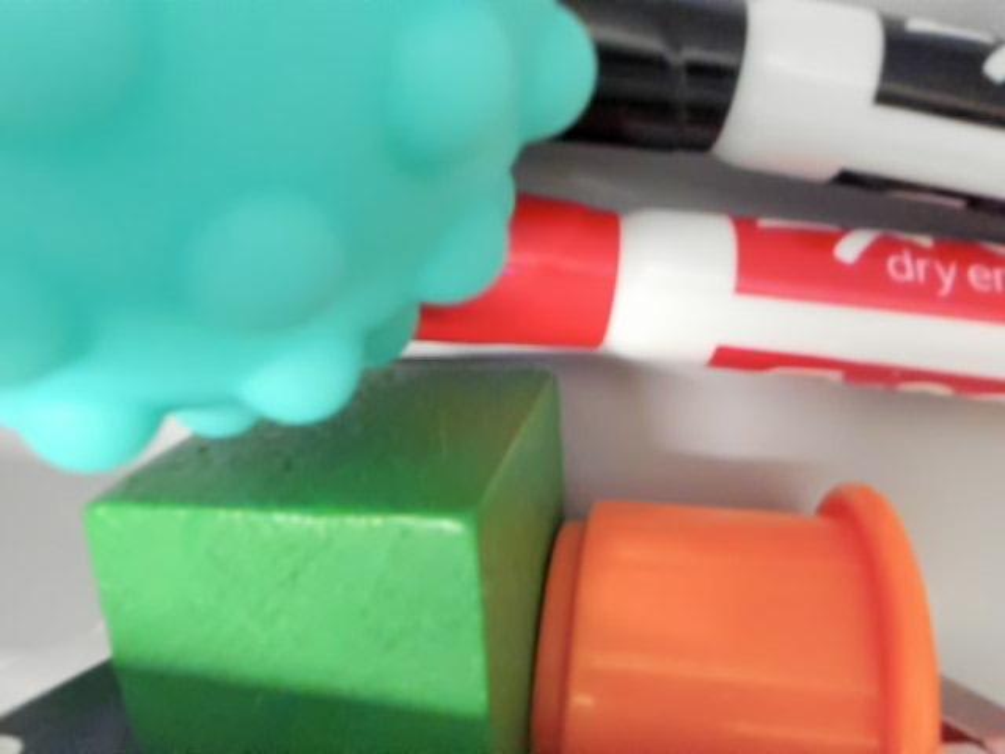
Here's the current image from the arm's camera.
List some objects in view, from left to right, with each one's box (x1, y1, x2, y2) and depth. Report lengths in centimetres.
- red dry erase marker: [418, 198, 1005, 396]; 8.3 cm
- orange plastic cup: [532, 487, 939, 754]; 8.0 cm
- black dry erase marker: [567, 0, 1005, 210]; 7.9 cm

